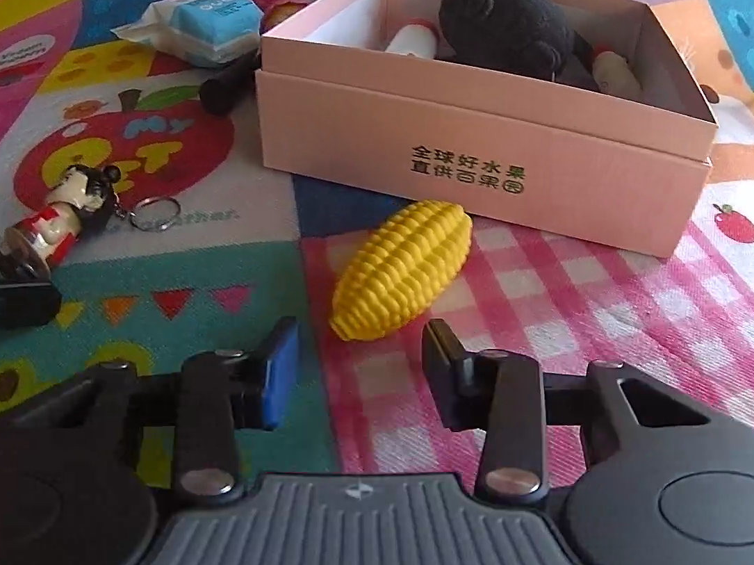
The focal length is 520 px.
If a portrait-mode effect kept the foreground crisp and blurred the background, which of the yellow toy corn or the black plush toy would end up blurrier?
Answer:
The black plush toy.
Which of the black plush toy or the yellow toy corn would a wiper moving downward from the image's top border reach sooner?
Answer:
The black plush toy.
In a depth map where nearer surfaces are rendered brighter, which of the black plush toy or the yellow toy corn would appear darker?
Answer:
The black plush toy.
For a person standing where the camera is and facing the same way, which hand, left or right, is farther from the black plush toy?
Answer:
Left.
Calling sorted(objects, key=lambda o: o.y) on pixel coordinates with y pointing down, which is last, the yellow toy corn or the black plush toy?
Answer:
The yellow toy corn.
